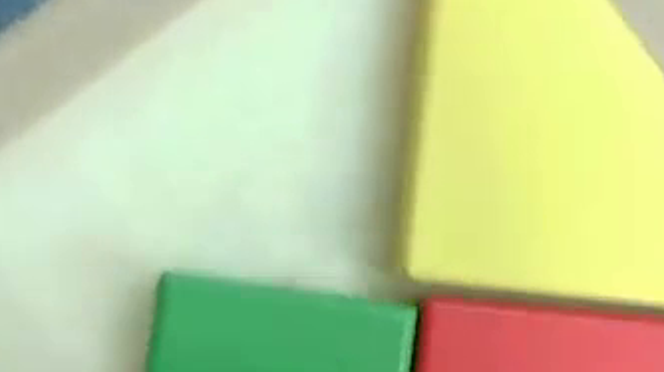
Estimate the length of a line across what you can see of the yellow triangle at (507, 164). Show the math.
Real size ≈ 4.6 cm
Edges: (400, 244), (650, 58)
Size in the image = √((650 - 400)² + (244 - 58)²) = 312 px
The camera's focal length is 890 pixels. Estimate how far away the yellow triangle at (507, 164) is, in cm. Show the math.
Distance = focal length × real size / size in the image = 890 × 4.6 / 312 = 13.1 cm
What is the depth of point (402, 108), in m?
0.128
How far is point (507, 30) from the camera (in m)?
0.127
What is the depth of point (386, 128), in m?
0.128
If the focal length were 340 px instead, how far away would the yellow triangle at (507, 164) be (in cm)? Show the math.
Distance = focal length × real size / size in the image = 340 × 4.6 / 312 = 5.0 cm
